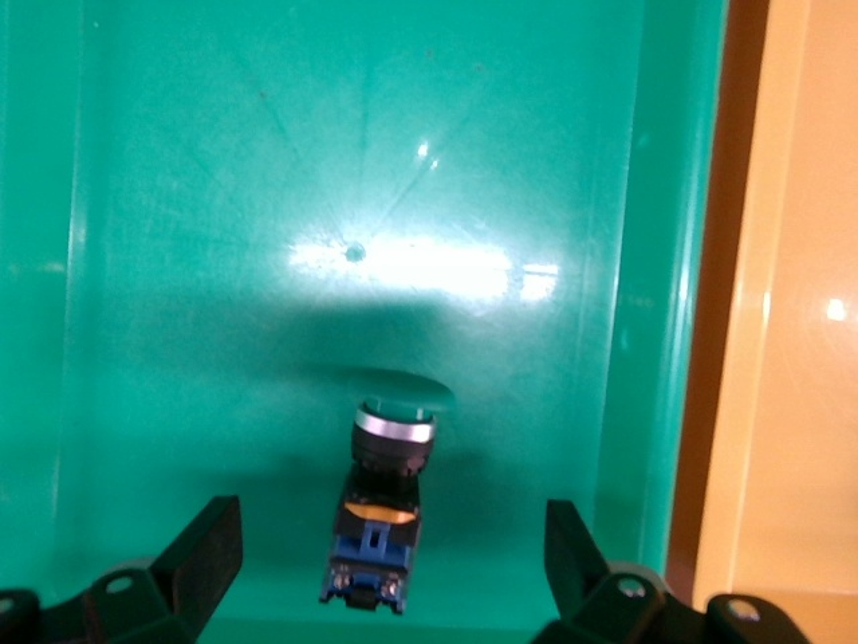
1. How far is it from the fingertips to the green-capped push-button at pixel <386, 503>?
13 millimetres
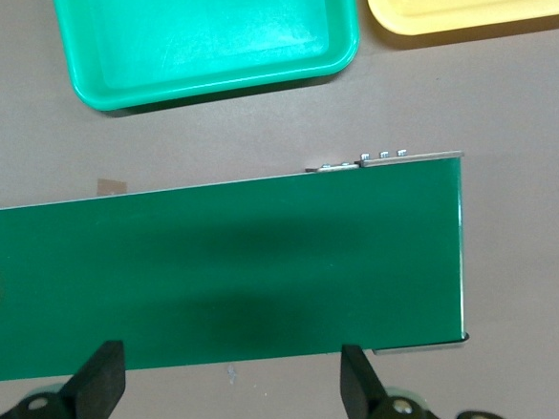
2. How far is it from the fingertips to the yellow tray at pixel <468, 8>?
342 millimetres
